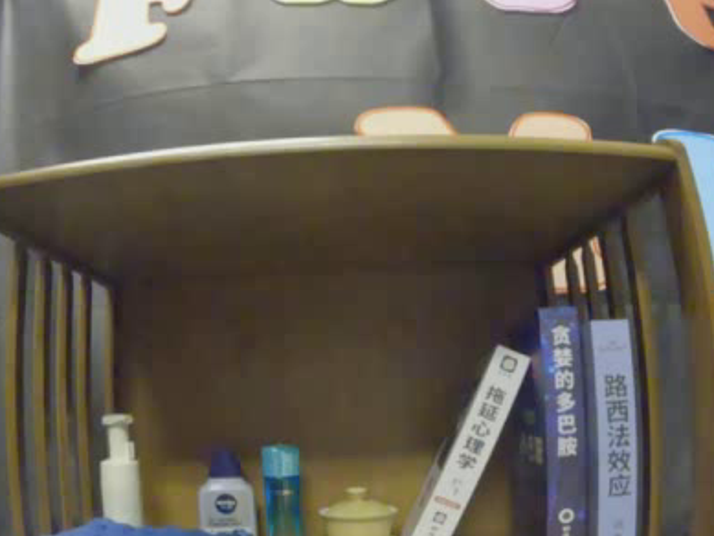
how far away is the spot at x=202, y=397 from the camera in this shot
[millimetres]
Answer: 687mm.
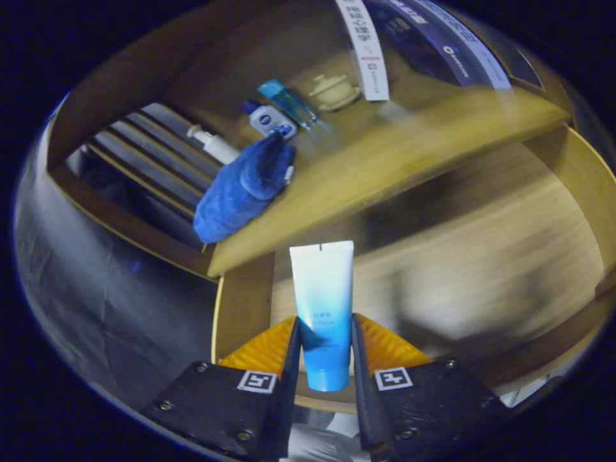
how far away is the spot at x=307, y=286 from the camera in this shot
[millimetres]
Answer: 116mm.
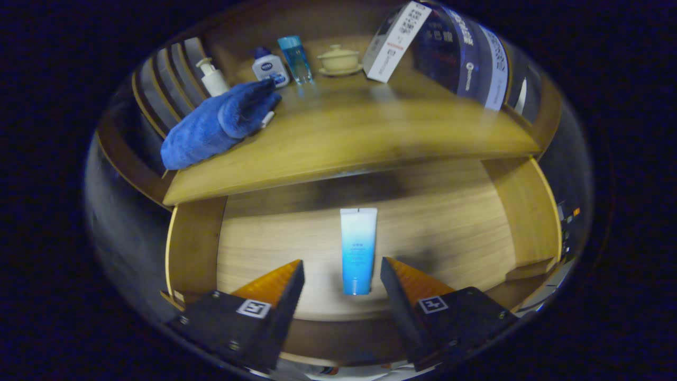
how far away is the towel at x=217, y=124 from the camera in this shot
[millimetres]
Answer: 128mm.
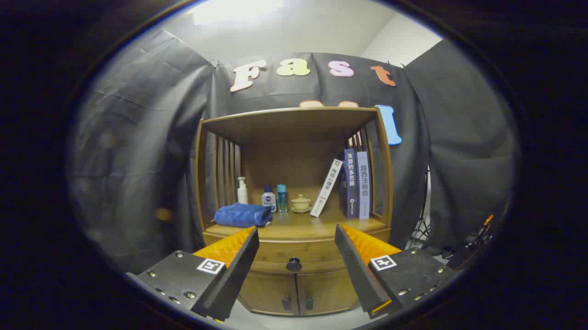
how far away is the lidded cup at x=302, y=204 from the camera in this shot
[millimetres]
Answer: 621mm.
